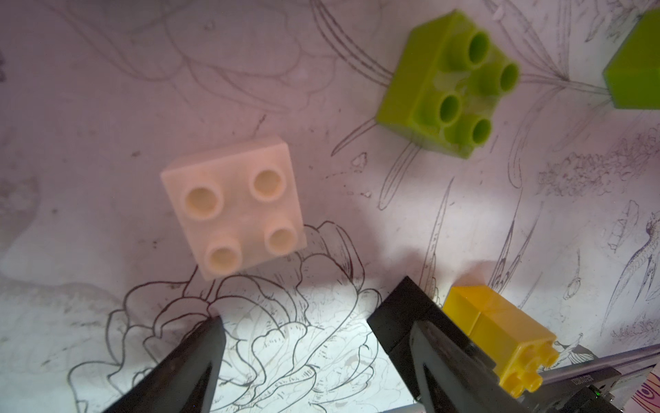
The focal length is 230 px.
### Does the lime brick near <446, 82> need to move down or up in the image so that it reaches the white brick near <233, 209>?
down

### Which horizontal direction in the frame leads the white brick near <233, 209> to the lime brick near <446, 82>?
right

